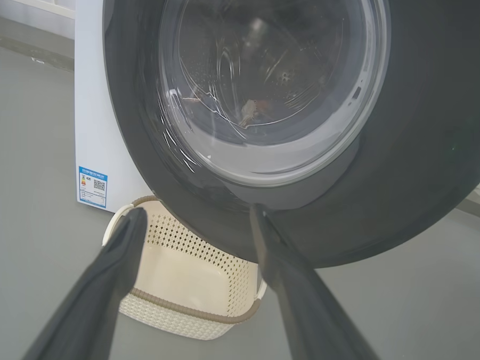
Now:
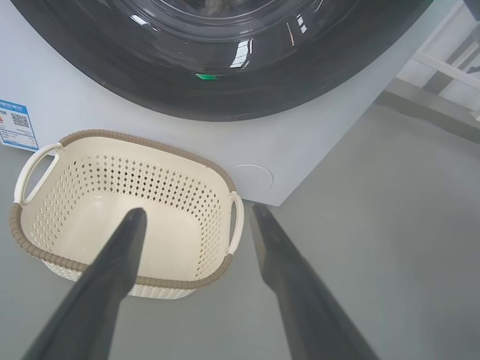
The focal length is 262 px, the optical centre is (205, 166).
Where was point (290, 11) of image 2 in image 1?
[300, 126]
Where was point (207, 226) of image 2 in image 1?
[235, 279]
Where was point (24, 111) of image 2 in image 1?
[105, 178]
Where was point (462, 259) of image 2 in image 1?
[471, 330]
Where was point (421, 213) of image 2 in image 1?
[429, 284]
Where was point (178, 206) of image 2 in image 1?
[210, 261]
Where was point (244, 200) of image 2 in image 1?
hidden
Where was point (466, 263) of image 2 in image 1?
[476, 335]
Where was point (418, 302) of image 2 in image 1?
out of view
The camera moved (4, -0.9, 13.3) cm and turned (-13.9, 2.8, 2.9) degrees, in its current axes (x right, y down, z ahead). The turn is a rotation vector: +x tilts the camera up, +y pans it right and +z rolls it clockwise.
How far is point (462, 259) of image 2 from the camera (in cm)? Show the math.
Same point in image 1: (471, 330)
Lens distortion: too large to triangulate
Depth ≈ 65.0 cm
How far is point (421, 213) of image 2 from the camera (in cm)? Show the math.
Same point in image 1: (429, 284)
Lens distortion: too large to triangulate
Depth ≈ 72.4 cm
